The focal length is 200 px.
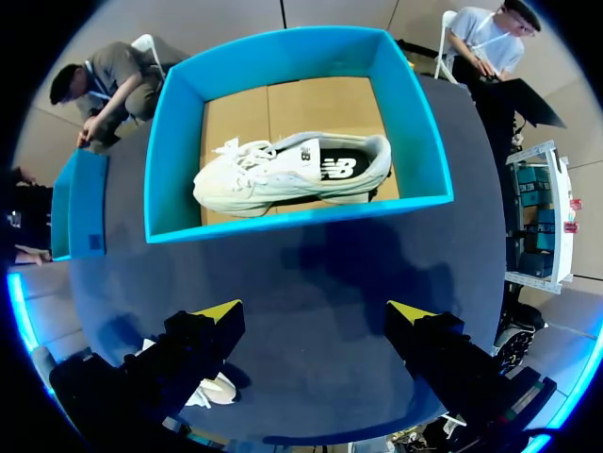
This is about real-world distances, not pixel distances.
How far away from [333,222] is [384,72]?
28.6 cm

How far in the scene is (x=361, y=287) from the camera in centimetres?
32.3

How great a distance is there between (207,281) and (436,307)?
446 mm

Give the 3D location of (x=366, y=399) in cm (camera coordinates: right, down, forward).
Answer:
(11.7, 38.5, 32.5)

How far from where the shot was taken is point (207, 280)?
324 mm

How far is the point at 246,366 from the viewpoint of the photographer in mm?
325

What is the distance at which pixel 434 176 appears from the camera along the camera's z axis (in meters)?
0.205

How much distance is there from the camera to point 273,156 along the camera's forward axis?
0.743ft

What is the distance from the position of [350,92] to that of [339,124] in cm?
8.2

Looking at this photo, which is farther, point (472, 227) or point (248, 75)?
point (472, 227)

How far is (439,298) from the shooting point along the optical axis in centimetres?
32.3

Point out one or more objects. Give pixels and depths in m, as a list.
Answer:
- shoebox (283,218): 0.182 m

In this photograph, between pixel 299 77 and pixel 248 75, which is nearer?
pixel 248 75

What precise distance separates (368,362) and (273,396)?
0.228 metres

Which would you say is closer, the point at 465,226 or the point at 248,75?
the point at 248,75

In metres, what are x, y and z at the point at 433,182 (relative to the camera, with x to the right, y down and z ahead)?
(0.148, -0.062, 0.210)

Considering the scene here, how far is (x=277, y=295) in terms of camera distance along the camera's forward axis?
12.72 inches

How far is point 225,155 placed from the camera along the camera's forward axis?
0.249 m
